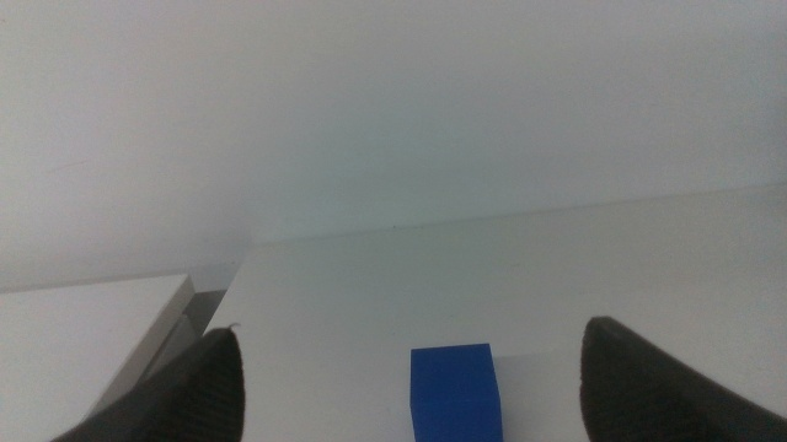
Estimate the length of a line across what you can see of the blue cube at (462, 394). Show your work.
Actual span ≈ 5.1 cm
Endpoints: (409, 398), (499, 392)
Span in pixels = √((499 - 409)² + (398 - 392)²) = 90 px
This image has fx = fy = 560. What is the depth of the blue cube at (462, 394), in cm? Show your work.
Depth = focal length · actual span / span in pixels = 560 · 5.1 / 90 = 31.7 cm
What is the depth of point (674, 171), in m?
0.613
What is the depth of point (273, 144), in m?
0.606
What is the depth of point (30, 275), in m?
0.685
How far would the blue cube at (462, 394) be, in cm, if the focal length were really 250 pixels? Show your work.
Depth = focal length · actual span / span in pixels = 250 · 5.1 / 90 = 14.2 cm
